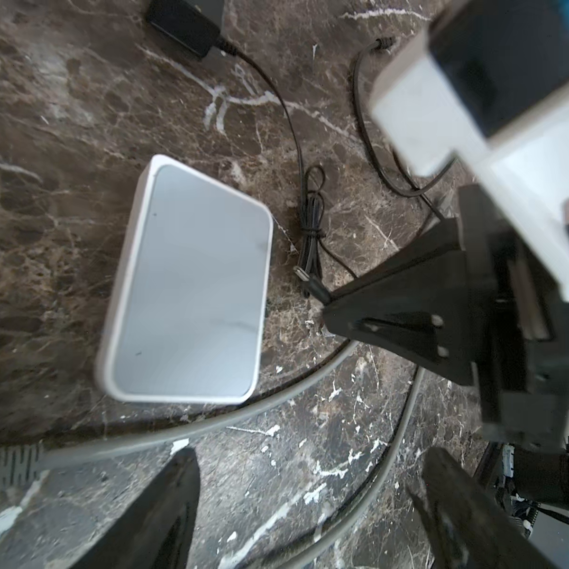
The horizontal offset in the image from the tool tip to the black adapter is 2.6 inches left.
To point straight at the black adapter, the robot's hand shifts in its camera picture up.
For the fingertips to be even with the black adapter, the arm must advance 6.1 inches.
